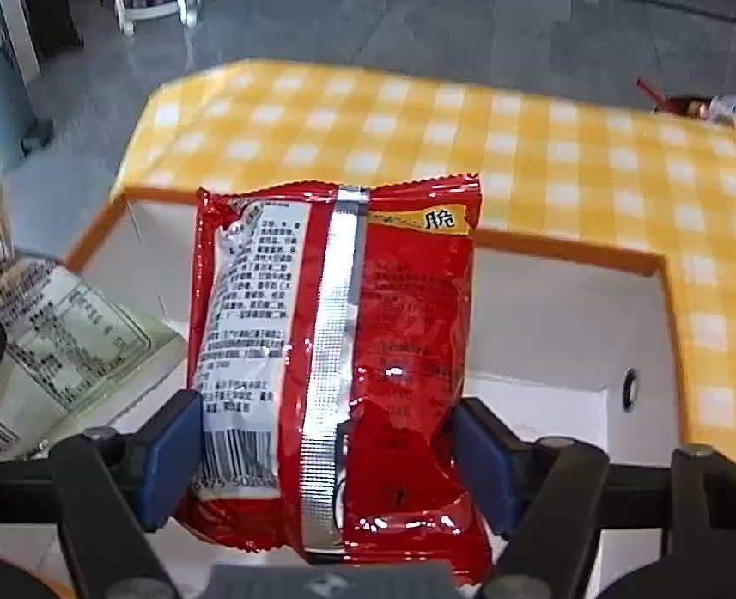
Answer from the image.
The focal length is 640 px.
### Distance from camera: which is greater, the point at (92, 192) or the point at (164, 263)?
The point at (92, 192)

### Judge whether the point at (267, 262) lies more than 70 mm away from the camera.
Yes

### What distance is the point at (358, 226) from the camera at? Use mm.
153 mm

